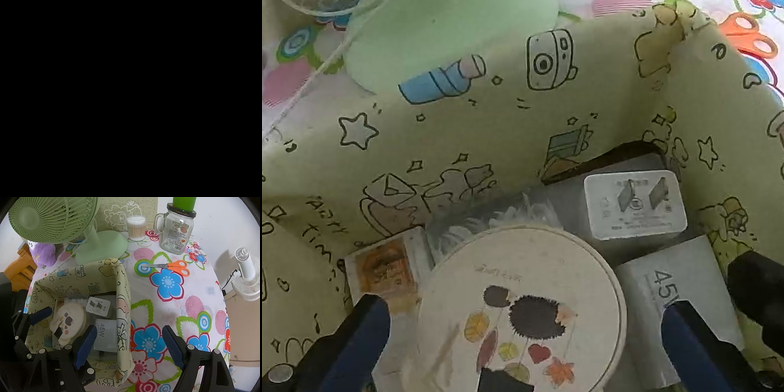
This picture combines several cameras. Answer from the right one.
<question>Let's figure out how wide the white charger located at (634, 204) is.</question>
<answer>2.6 centimeters</answer>
<question>How much distance separates the camera from the pale green fabric storage box located at (461, 119)?</question>
<answer>11.7 centimeters</answer>
<question>I'm wondering how far the pale green fabric storage box located at (461, 119) is from the white charger located at (634, 204).</question>
<answer>7.0 centimeters</answer>
